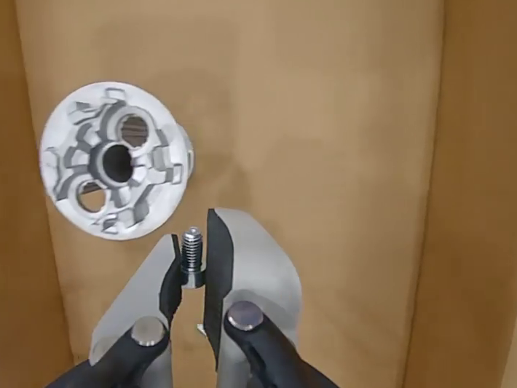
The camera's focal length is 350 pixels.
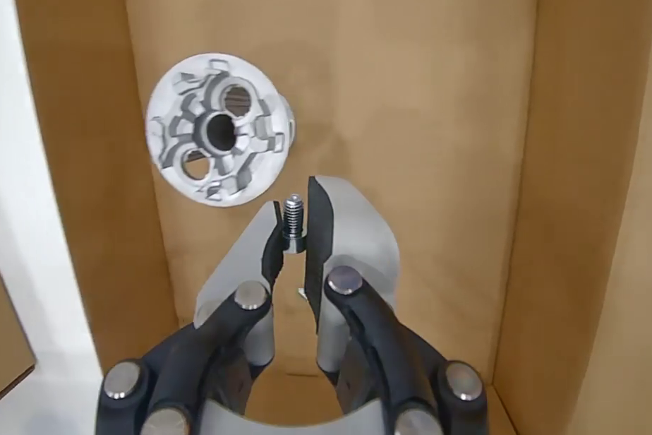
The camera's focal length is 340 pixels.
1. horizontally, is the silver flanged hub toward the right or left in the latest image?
Left.
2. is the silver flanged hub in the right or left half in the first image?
Left.
